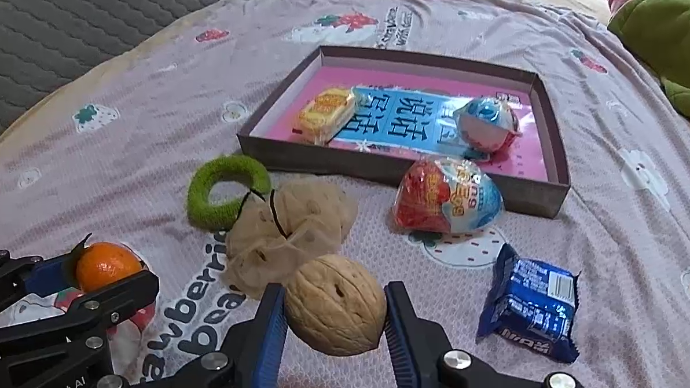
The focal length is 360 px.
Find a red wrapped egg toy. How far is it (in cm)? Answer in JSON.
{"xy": [447, 196], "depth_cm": 22.6}
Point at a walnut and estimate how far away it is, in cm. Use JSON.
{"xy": [335, 311], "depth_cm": 9.9}
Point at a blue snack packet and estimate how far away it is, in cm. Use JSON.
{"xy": [531, 308], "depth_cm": 18.0}
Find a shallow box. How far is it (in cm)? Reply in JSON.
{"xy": [554, 196], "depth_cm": 25.1}
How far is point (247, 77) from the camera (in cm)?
46.6
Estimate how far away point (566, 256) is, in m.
0.23
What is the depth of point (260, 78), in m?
0.46
